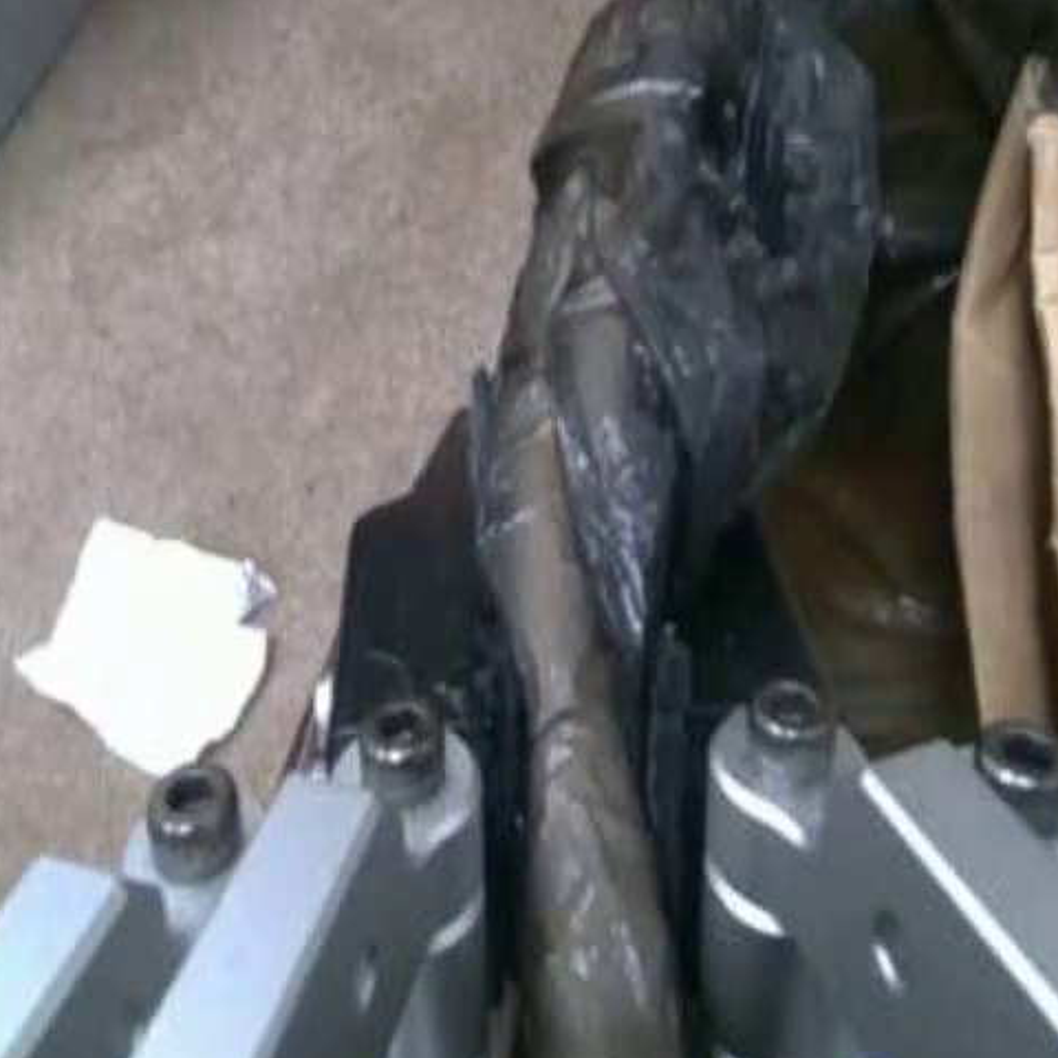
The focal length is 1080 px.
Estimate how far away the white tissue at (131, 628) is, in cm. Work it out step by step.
True span ≈ 10.9 cm
Edges: (66, 591), (250, 696)
Apparent span = √((250 - 66)² + (696 - 591)²) = 212 px
Depth = focal length × true span / apparent span = 1080 × 10.9 / 212 = 55.5 cm
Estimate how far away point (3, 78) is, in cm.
69.1
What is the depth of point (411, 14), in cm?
74.8
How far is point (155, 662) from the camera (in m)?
0.535
